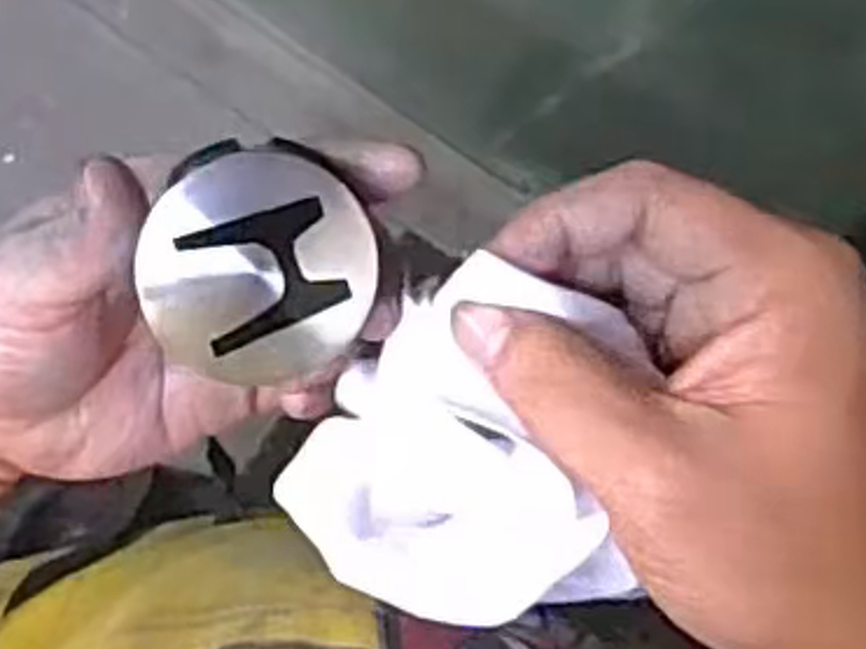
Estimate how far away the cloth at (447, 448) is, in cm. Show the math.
Edges: (479, 250), (479, 629)
True size ≈ 9.4 cm
Apparent size = 629 - 250 = 379 px
Focal length ≈ 1320 px
Distance from the camera = focal length × true size / apparent size = 1320 × 9.4 / 379 = 32.7 cm
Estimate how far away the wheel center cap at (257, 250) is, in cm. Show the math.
Edges: (254, 142), (254, 391)
True size ≈ 5.9 cm
Apparent size = 391 - 142 = 249 px
Distance from the camera = focal length × true size / apparent size = 1320 × 5.9 / 249 = 31.3 cm
